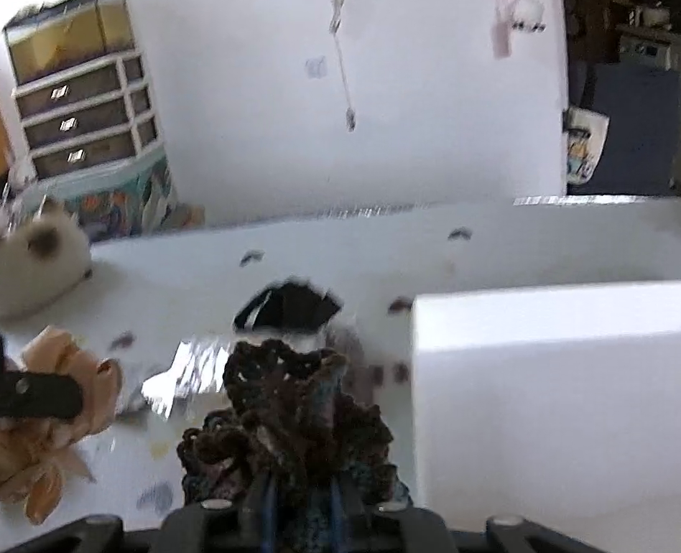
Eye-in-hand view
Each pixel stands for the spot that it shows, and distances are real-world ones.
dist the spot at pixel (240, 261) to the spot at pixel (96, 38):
933 mm.
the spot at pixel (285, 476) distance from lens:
117 mm.
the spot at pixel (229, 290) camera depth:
598 mm.
